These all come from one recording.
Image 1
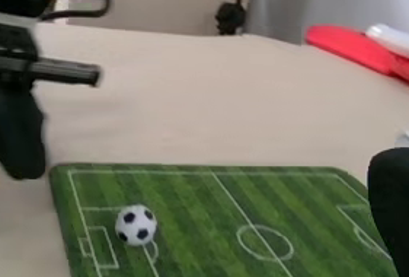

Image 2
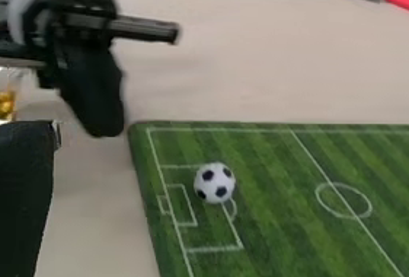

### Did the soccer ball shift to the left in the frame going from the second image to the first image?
yes

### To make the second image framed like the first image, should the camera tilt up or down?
up

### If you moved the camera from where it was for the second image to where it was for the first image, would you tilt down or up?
up

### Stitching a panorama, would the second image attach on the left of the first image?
yes

